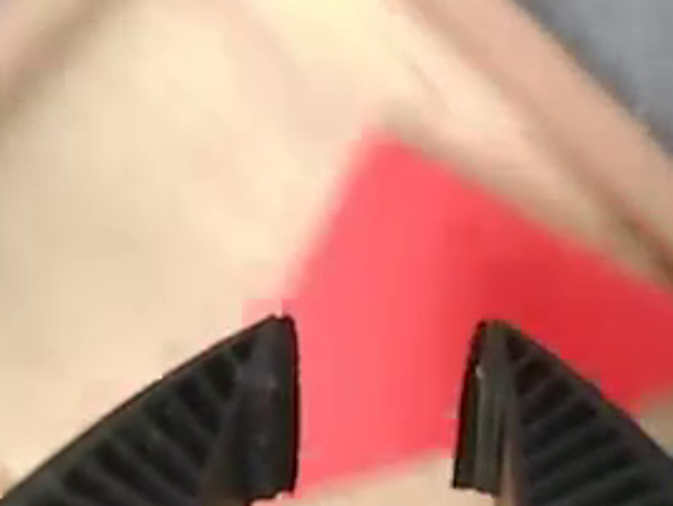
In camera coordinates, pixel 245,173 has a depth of 17.9 cm.
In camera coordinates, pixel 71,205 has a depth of 18.0 cm.
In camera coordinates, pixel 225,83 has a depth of 17.8 cm.
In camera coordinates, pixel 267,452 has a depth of 11.5 cm.
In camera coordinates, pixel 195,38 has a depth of 17.7 cm.
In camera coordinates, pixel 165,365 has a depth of 18.3 cm.
